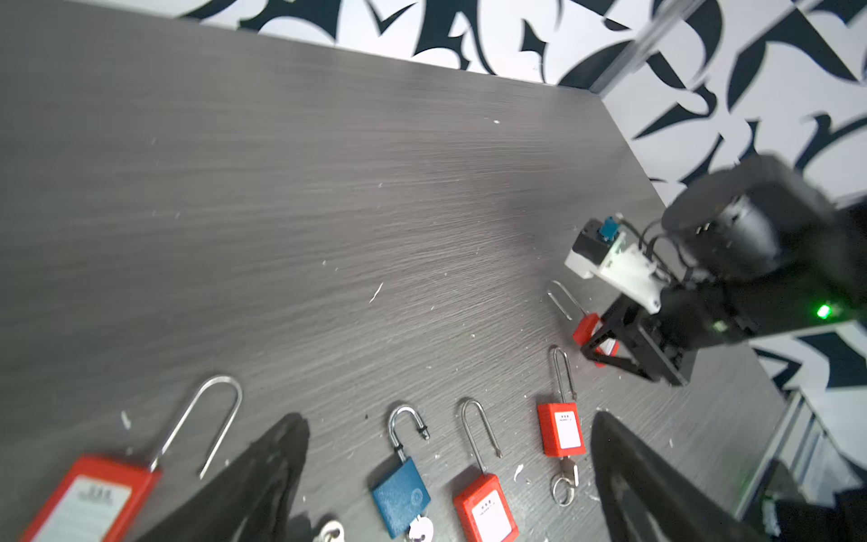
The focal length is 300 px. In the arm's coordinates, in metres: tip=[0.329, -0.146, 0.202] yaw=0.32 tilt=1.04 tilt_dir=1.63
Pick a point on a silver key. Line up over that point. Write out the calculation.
Silver key: at (422, 522)
Where the gripper would land: (348, 441)
Offset right in the image ≈ 0.066 m
Offset up in the image ≈ -0.052 m
Image right, in the arm's axes = (cos(yaw), sin(yaw)) = (cos(0.32), sin(0.32)) = (0.949, 0.315)
Image up, in the arm's axes = (-sin(yaw), cos(yaw)) = (-0.315, 0.949)
Move = offset right * image right + offset up * image up = 0.066 * (0.949, 0.315) + (-0.052) * (-0.315, 0.949) = (0.079, -0.029) m
Goal = tip + move = (0.329, -0.146) + (0.079, -0.029) = (0.408, -0.175) m
Distance to move = sqrt(0.079^2 + (-0.029)^2) = 0.084 m
Lined up before moving (within 0.02 m)? 0.084 >= 0.02, so no
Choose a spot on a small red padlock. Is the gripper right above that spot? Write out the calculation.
Small red padlock: at (558, 414)
Where the gripper would land: (348, 441)
Offset right in the image ≈ 0.208 m
Offset up in the image ≈ 0.022 m
Image right, in the arm's axes = (cos(yaw), sin(yaw)) = (cos(0.32), sin(0.32)) = (0.949, 0.315)
Image up, in the arm's axes = (-sin(yaw), cos(yaw)) = (-0.315, 0.949)
Move = offset right * image right + offset up * image up = 0.208 * (0.949, 0.315) + 0.022 * (-0.315, 0.949) = (0.190, 0.086) m
Goal = tip + move = (0.329, -0.146) + (0.190, 0.086) = (0.519, -0.060) m
Distance to move = sqrt(0.190^2 + 0.086^2) = 0.209 m
Lined up (within 0.02 m)? 0.209 >= 0.02, so no
